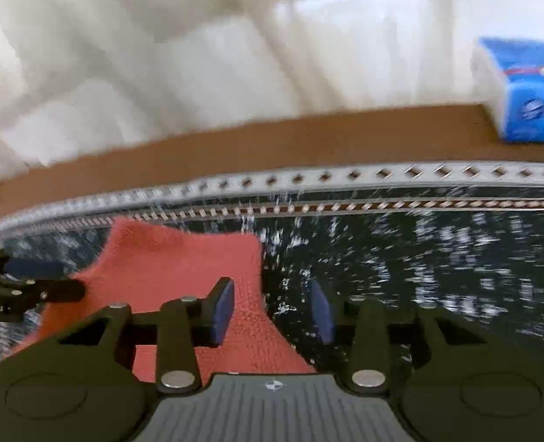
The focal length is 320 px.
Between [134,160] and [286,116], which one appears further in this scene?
[134,160]

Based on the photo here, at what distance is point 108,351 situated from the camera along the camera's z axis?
0.207 feet

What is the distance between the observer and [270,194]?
0.792 feet

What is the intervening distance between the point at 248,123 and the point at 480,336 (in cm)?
28.3

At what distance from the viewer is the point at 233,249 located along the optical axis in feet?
0.722

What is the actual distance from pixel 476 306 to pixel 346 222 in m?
0.098

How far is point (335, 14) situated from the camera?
0.208 meters

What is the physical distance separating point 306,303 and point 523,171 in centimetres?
17.7

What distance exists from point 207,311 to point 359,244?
0.399 feet

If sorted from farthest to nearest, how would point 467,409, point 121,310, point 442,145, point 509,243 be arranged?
point 442,145 > point 509,243 > point 121,310 > point 467,409

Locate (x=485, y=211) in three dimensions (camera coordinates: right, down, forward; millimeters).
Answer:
(134, -5, 172)

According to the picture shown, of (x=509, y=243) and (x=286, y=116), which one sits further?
(x=286, y=116)

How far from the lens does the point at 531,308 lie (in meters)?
0.130

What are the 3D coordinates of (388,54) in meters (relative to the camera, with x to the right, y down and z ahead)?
(0.094, -0.133, 0.224)

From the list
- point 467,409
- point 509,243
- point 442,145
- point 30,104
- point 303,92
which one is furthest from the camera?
point 30,104

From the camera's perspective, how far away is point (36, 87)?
0.315m

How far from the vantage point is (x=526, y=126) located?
0.176 m

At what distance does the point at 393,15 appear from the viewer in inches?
7.74

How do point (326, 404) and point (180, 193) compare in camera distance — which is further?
point (180, 193)

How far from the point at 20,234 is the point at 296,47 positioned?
17.02 inches

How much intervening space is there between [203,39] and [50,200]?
318mm

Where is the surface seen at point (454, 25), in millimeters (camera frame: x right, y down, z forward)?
(140, -149, 186)

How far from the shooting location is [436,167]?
0.676 feet
